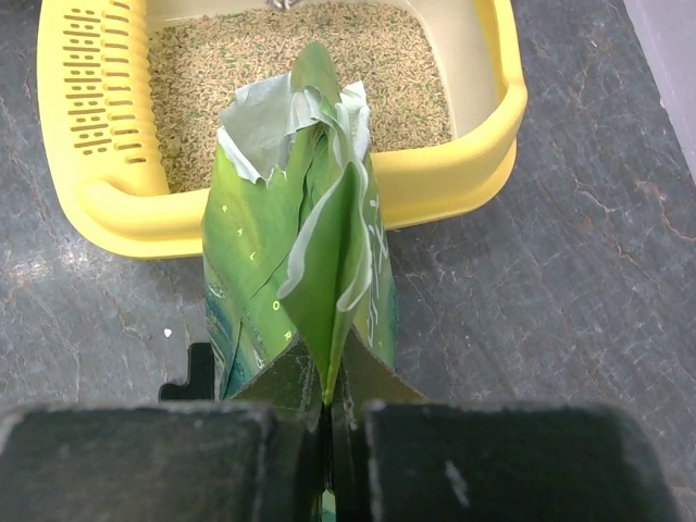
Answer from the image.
Give a pixel on the box, and its distance along the optical axis in inches. (x=440, y=174), 13 inches
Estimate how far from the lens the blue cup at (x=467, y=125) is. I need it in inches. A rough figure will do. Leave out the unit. Blue cup not found.
